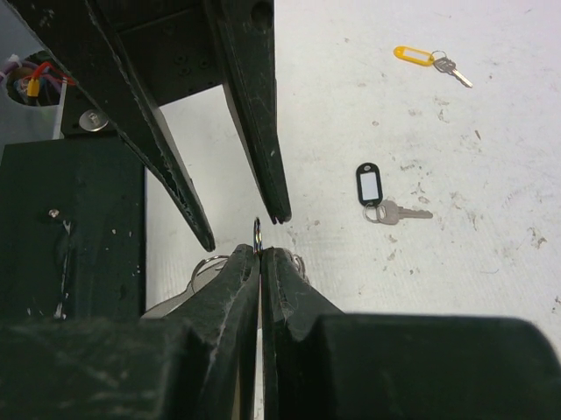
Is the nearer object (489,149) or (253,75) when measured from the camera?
(253,75)

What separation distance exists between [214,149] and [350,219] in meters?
0.150

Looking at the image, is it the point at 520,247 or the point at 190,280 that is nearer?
the point at 190,280

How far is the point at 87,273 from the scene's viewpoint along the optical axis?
12.17 inches

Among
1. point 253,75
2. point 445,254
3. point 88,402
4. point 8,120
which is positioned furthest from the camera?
point 8,120

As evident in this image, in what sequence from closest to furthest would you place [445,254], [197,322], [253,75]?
[197,322]
[253,75]
[445,254]

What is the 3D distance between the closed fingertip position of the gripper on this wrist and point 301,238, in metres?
0.191

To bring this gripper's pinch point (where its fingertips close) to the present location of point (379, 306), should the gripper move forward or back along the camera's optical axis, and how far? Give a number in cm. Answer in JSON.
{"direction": "forward", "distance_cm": 16.3}

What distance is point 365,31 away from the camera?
485 mm

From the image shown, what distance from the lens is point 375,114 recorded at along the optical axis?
41.6cm

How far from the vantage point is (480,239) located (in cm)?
34.8

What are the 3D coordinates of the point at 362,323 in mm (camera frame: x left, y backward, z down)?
(-7, -35, 10)

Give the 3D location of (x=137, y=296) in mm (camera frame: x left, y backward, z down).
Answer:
(116, -304, 70)

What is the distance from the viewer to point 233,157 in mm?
377

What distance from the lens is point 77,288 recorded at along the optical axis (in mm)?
302

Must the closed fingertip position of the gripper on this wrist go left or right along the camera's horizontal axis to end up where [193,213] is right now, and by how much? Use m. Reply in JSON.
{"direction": "left", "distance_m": 0.026}

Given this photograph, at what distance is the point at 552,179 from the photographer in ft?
1.270

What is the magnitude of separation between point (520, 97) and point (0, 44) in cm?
61.2

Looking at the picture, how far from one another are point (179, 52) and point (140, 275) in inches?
8.33

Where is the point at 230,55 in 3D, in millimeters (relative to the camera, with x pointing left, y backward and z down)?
(17, -129, -53)

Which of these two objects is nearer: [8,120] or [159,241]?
[159,241]

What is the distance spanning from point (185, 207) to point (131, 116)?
3.9 centimetres

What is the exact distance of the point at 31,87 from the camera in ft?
1.265

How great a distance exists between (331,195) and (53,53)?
0.912 ft

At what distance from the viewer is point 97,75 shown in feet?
0.393

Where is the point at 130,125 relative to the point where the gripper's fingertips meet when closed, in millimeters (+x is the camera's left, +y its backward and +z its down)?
(44, 19, -47)

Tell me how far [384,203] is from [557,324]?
16.8 centimetres
